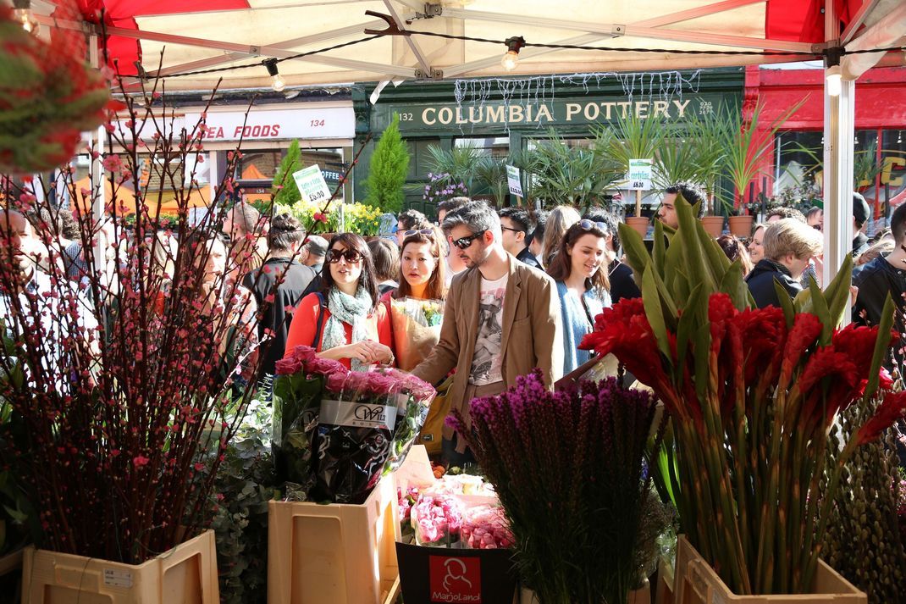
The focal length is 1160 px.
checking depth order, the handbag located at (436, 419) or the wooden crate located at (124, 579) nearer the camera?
The wooden crate.

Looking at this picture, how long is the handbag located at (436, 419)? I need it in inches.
Approximately 11.8 in.

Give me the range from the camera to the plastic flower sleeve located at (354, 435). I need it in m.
Approximately 2.833 m.

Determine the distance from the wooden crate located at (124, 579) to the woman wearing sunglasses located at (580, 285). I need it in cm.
Approximately 294.1 cm.

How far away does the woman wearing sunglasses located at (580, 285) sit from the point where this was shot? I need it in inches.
Approximately 197.9 in.

